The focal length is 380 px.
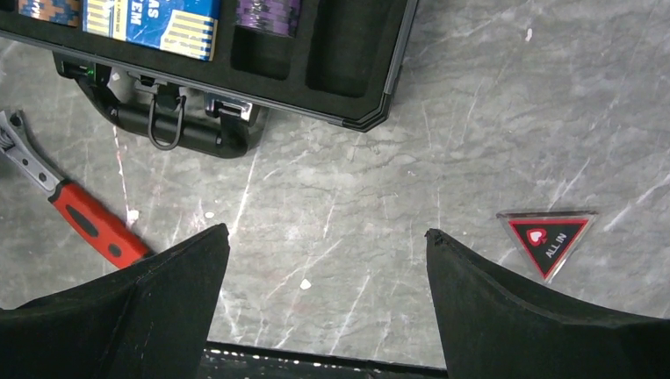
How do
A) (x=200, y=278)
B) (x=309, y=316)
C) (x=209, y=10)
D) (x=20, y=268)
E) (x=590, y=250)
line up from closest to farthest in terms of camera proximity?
1. (x=200, y=278)
2. (x=209, y=10)
3. (x=590, y=250)
4. (x=309, y=316)
5. (x=20, y=268)

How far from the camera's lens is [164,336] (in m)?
0.098

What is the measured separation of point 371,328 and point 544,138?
0.214 m

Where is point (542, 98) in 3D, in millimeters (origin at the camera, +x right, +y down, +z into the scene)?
(148, -65, 269)

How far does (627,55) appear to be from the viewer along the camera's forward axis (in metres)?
0.252

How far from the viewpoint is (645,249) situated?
0.281 m

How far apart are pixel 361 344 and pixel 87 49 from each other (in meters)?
0.322

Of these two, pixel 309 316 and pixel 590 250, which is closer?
pixel 590 250

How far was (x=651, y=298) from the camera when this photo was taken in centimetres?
29.0

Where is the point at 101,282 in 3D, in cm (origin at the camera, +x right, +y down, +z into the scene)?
(-5.7, 2.2, 9.2)

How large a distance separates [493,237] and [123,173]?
0.328 meters

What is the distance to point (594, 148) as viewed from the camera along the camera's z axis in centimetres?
27.1

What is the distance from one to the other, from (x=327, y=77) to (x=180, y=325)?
19.7 cm

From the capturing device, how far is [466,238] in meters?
0.305

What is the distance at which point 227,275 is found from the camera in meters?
0.357

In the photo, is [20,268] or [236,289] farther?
[20,268]

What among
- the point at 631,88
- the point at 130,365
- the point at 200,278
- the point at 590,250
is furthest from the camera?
the point at 590,250

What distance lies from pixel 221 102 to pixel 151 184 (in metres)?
0.133

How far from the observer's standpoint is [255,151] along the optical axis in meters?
0.320

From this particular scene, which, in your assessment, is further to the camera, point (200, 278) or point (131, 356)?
point (200, 278)

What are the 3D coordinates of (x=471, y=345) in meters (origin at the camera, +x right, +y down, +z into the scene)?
(0.034, 0.039, 0.096)

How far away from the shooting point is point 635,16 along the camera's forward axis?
0.246m

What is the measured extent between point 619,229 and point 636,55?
12.4 cm
